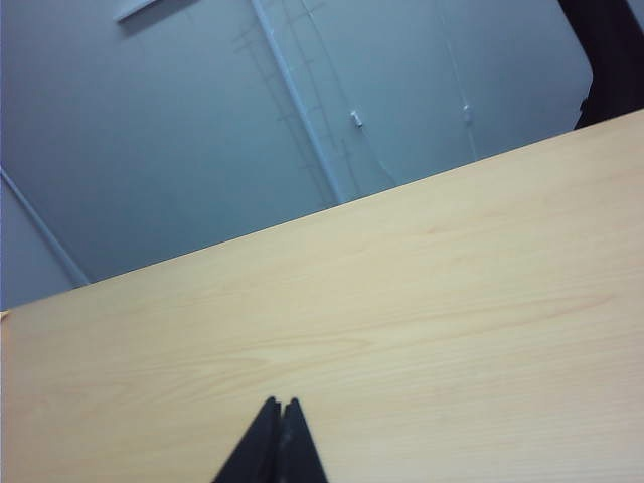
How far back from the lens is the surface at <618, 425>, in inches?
roughly 10 inches
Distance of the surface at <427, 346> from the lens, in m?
roughly 0.38 meters
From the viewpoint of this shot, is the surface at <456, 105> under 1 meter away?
nope
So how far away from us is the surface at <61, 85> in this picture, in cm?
roughly 204 centimeters
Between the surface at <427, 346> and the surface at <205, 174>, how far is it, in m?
roughly 1.96 meters
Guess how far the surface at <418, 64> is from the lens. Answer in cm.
roughly 181 centimeters
